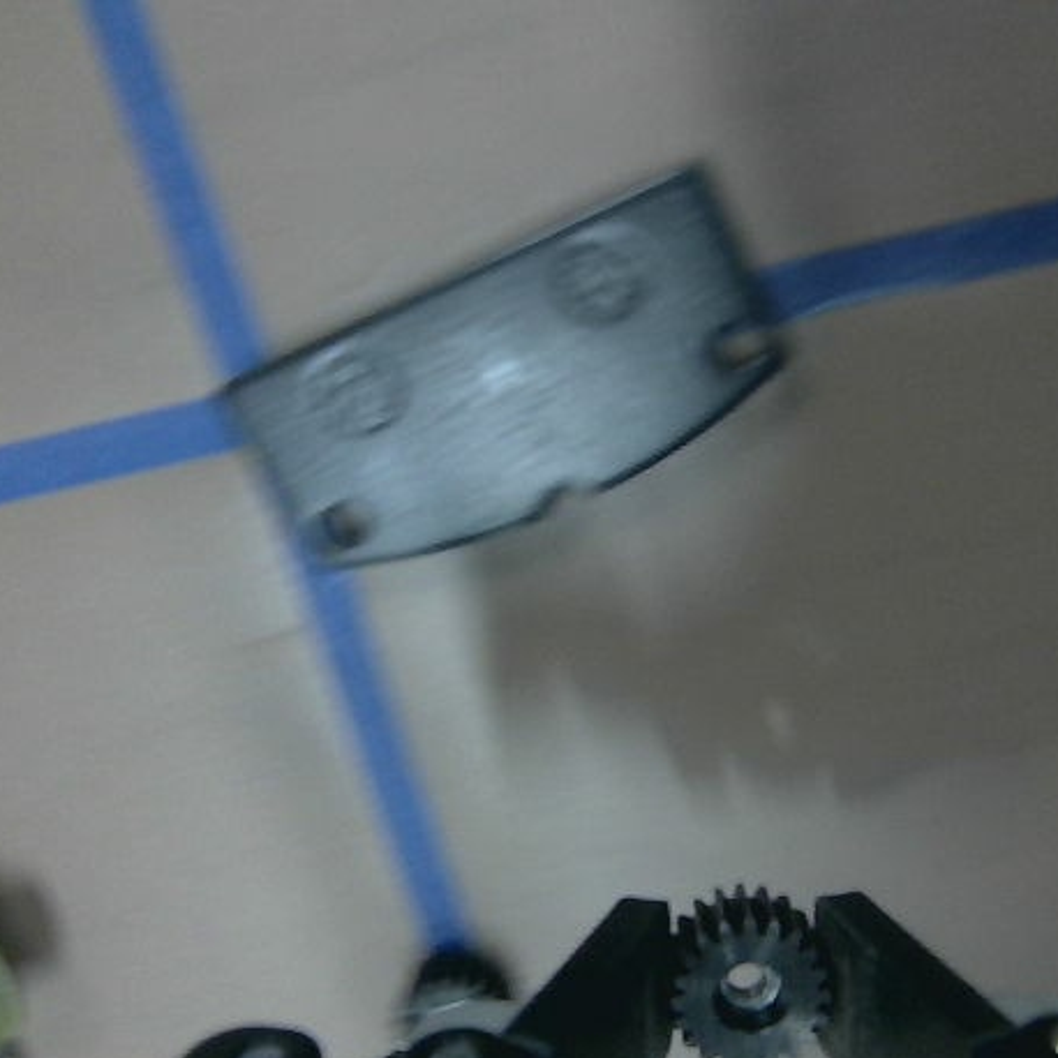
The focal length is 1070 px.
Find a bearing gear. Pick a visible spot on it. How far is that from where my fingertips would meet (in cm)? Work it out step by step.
Where the fingertips would meet: at (738, 942), depth ≈ 16.0 cm
Bearing gear: at (738, 1015), depth ≈ 12.3 cm
Ahead = object depth − fingertip depth = 12.3 − 16.0 = -3.7 cm
Right of the fingertips ≈ -0.3 cm
Down from the fingertips ≈ -0.5 cm
Distance = √(ahead² + right² + down²) = √((-3.7)² + (-0.3)² + (-0.5)²) = 3.7 cm
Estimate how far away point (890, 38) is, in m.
0.170
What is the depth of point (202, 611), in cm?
19.5
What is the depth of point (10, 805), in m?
0.204
